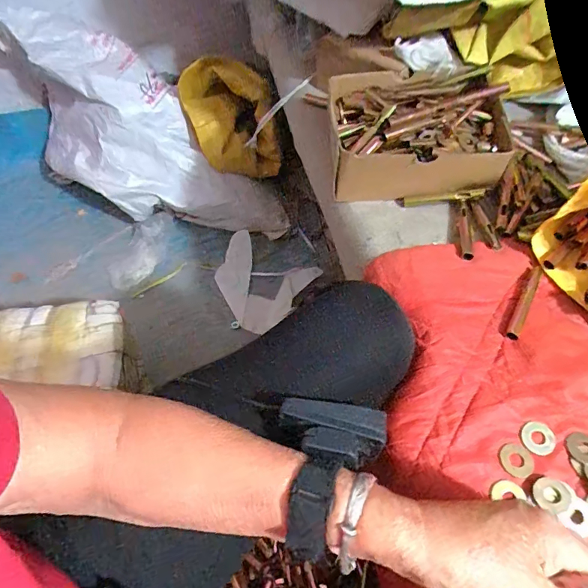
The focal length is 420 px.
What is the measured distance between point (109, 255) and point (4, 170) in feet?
1.454

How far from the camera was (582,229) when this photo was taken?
40.8 cm

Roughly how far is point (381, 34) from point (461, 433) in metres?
0.525

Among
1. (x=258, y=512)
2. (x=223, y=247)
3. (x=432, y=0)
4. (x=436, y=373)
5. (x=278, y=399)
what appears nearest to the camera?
(x=258, y=512)

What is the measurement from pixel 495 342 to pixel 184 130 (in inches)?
31.58

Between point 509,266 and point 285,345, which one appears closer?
point 285,345

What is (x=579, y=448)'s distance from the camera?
1.059ft

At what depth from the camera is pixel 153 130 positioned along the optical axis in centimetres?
91.2

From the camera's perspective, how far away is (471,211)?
0.468 m

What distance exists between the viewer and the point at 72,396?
263mm

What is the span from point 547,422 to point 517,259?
168 mm

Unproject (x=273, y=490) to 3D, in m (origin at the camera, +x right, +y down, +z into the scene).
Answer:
(-0.012, 0.116, 0.248)

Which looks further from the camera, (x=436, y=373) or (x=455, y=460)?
(x=436, y=373)

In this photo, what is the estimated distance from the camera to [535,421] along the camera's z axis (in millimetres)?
334

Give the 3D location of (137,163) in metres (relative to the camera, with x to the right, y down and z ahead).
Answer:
(-0.345, -0.289, 0.929)

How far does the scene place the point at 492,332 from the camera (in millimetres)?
382

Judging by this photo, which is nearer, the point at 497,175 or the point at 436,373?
the point at 436,373

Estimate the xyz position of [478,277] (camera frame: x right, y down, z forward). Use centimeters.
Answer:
(18.3, -1.6, 41.7)

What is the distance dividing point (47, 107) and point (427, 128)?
3.162 feet

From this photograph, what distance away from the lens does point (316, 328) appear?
0.343 m

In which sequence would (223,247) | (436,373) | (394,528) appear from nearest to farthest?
1. (394,528)
2. (436,373)
3. (223,247)

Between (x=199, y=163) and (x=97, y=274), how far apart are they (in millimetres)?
350

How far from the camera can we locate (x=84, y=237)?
3.615ft
